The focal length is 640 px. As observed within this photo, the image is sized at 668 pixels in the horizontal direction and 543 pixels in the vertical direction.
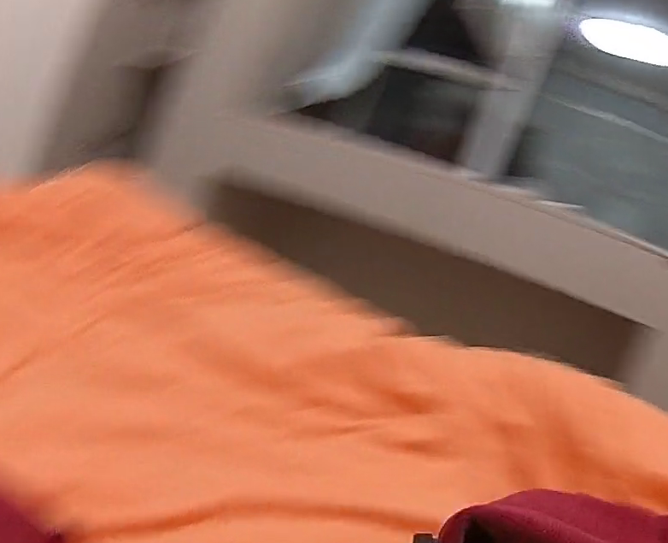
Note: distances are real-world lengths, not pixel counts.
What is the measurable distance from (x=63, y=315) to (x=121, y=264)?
30.3 cm

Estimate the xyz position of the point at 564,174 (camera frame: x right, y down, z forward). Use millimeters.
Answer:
(901, -412, 2423)

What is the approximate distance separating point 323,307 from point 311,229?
1109 mm

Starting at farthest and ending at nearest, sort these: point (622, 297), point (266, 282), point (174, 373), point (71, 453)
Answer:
point (622, 297)
point (266, 282)
point (174, 373)
point (71, 453)

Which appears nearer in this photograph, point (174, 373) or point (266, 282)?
point (174, 373)

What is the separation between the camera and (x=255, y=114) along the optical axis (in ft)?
6.296

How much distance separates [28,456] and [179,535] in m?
0.129

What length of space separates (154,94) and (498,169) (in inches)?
53.45

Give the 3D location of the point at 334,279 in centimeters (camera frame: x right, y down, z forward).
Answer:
(0.1, 2.3, 195.8)

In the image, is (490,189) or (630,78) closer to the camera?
(490,189)

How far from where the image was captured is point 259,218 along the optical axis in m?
2.055

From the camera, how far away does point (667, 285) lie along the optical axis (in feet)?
4.786

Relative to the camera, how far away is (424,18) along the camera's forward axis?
2.386 metres

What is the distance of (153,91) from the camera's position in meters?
2.328

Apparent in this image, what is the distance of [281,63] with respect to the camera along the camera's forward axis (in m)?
2.094

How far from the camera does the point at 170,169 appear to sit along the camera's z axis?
1.997 m

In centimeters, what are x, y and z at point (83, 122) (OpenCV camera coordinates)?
(-89.4, -55.2, 209.8)

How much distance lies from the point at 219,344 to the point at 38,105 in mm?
1552

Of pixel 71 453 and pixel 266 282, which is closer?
pixel 71 453

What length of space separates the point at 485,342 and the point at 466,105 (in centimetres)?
111.3

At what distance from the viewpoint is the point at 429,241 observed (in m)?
1.815

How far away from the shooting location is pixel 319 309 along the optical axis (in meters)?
0.892

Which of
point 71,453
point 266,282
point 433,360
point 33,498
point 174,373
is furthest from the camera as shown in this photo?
point 266,282
